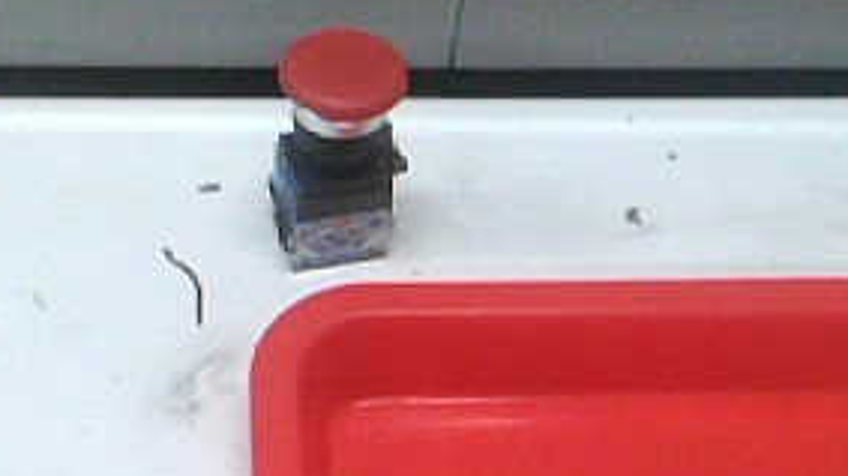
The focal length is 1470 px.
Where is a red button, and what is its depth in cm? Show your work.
Location: (349, 76)
Edge pixels: (293, 48), (397, 100)
Size in pixels = √((397 − 293)² + (100 − 48)²) = 116 px
Actual size ≈ 3.6 cm
Depth = focal length × actual size ÷ size in pixels = 1470 × 3.6 ÷ 116 = 45.6 cm
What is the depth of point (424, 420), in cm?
43.9
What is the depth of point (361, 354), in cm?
43.3
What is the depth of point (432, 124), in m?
0.53
